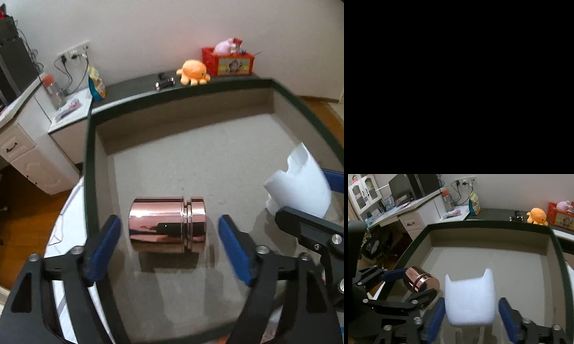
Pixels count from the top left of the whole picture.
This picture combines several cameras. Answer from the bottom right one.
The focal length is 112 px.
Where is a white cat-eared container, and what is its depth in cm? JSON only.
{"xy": [470, 301], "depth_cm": 8.9}
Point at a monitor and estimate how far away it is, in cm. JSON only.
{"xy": [401, 190], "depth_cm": 92.4}
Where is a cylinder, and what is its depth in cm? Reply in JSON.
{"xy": [421, 282], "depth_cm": 14.7}
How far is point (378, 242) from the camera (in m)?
1.221
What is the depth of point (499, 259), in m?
0.203
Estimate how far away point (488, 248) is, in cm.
22.4
